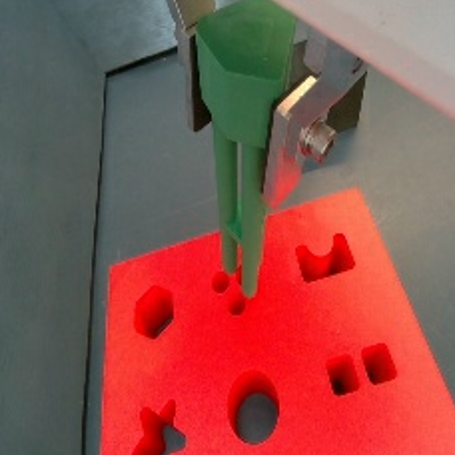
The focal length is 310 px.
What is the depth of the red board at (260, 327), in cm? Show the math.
True size ≈ 23.2 cm
Edges: (108, 327), (418, 327)
Apparent size = 418 − 108 = 310 px
Distance from the camera = focal length × true size / apparent size = 310 × 23.2 / 310 = 23.2 cm
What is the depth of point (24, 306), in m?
0.277
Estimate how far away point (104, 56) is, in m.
0.510
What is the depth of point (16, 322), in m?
0.267
